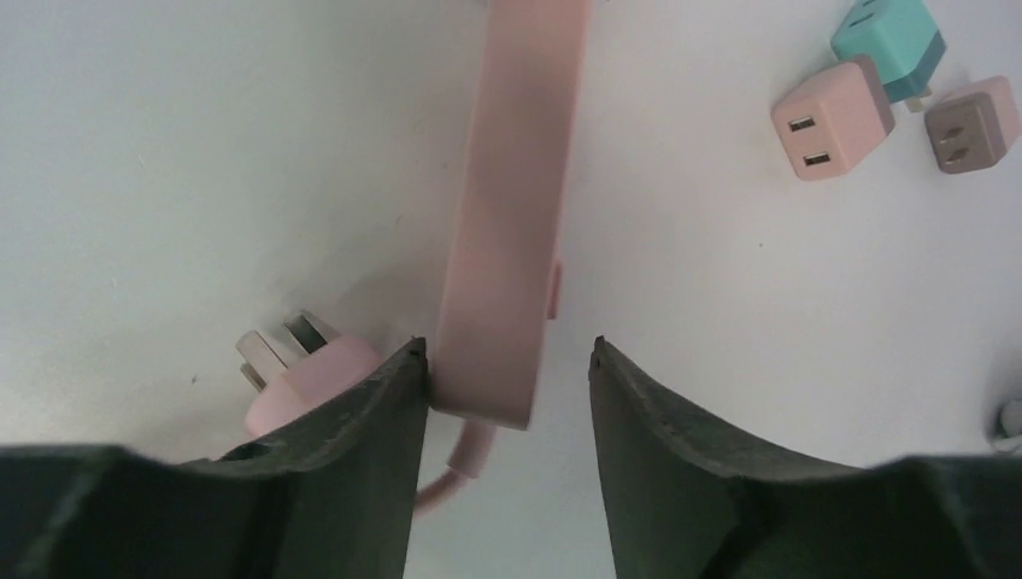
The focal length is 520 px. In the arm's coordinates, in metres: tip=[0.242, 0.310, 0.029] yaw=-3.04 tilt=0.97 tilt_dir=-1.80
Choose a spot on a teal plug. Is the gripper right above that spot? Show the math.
Teal plug: at (888, 30)
Where the gripper would land: (475, 340)
Gap right in the image ≈ 0.203 m
Gap up in the image ≈ 0.140 m
Image right, in the arm's axes = (cos(yaw), sin(yaw)) = (cos(-3.04), sin(-3.04)) = (-0.995, -0.101)
Image up, in the arm's axes = (-sin(yaw), cos(yaw)) = (0.101, -0.995)
Move = gap right * image right + gap up * image up = 0.203 * (-0.995, -0.101) + 0.140 * (0.101, -0.995) = (-0.188, -0.160) m
Target = tip + move = (0.242, 0.310) + (-0.188, -0.160) = (0.054, 0.150) m
Length of the move = sqrt((-0.188)^2 + (-0.160)^2) = 0.247 m
Lined up (within 0.02 m)? 0.247 >= 0.02, so no
